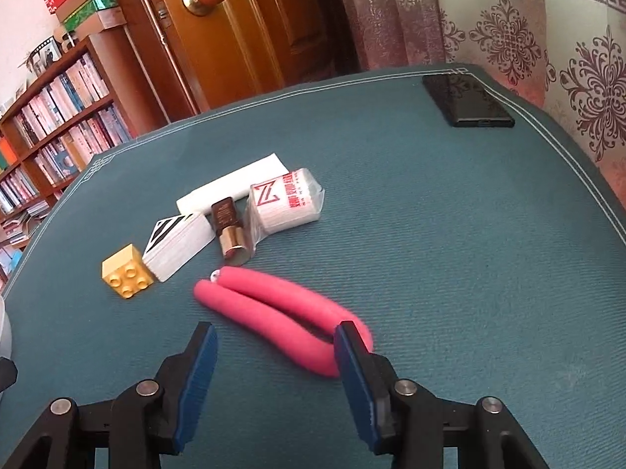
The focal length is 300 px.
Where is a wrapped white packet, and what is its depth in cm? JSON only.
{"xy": [285, 202], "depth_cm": 19.7}
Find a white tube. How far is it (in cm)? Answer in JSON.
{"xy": [229, 191], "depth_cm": 25.6}
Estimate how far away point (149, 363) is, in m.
0.180
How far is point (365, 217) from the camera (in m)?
0.207
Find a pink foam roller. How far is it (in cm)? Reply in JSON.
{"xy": [278, 316], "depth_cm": 15.6}
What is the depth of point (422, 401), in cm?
6.7
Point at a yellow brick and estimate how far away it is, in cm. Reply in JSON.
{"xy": [127, 277], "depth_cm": 21.8}
